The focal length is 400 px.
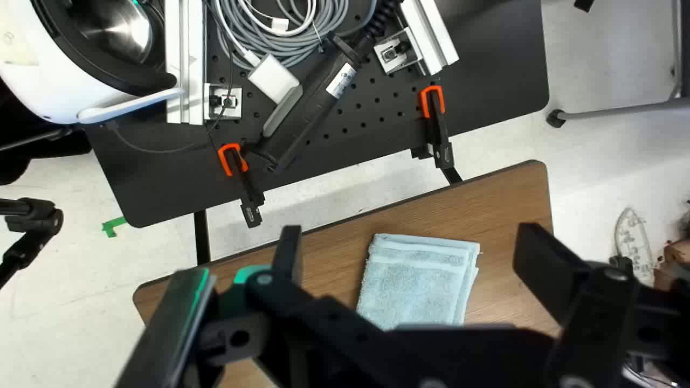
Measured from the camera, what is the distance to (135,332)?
132.5cm

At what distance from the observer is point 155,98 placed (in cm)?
34.6

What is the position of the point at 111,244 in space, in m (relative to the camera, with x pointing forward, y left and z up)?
(1.233, 0.730, -0.154)

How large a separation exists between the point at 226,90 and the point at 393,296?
0.375 metres

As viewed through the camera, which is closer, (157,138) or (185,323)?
(185,323)

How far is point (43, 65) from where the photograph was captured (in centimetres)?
30.8

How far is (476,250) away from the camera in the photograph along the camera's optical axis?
60.7 centimetres

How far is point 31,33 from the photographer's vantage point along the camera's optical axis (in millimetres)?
297

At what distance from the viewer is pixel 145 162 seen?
0.499 meters

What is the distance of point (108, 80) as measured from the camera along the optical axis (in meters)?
0.321

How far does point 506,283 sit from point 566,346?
24.04 inches

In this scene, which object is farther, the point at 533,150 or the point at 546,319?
the point at 533,150

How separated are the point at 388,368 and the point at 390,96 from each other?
1.553 feet

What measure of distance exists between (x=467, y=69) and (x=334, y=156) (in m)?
0.211

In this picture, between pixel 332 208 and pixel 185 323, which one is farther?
pixel 332 208

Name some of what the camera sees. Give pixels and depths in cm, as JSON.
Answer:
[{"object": "black bench", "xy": [366, 134], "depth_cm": 53.3}, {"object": "table", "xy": [501, 199], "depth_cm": 59.8}, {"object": "towel", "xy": [415, 283], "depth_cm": 60.2}]

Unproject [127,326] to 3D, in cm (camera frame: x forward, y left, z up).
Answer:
(131.5, 72.5, -43.5)

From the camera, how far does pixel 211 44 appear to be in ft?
1.510
